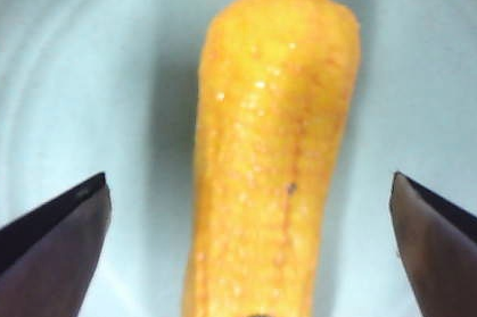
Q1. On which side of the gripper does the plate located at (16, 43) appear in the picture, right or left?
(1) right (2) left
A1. 2

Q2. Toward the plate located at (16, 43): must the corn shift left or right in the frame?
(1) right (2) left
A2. 2

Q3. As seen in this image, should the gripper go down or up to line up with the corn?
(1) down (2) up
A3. 2

